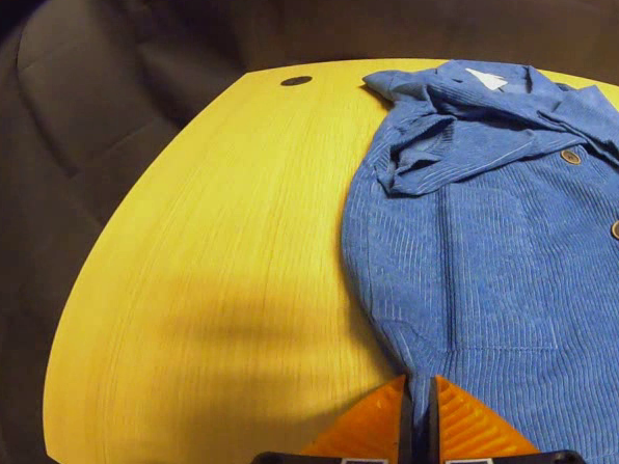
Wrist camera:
From the blue corduroy jacket seen at column 542, row 279 to the point at column 338, row 53 it is 64.9 centimetres.
Ranking the yellow wooden table seen at column 220, row 248 and the point at column 338, row 53 by depth, the farther comes out as the point at column 338, row 53.
Measured from the camera, the farther of the blue corduroy jacket seen at column 542, row 279 and the point at column 275, row 33 is the point at column 275, row 33.
Seen from the camera, of the point at column 600, row 202 and the point at column 318, row 397 the further one is the point at column 600, row 202.
In terms of distance to the camera, between the point at column 208, row 372 and the point at column 290, row 296 the larger belongs to the point at column 290, row 296.
From the look of it, the point at column 239, row 352 is 17.4 centimetres from the camera.
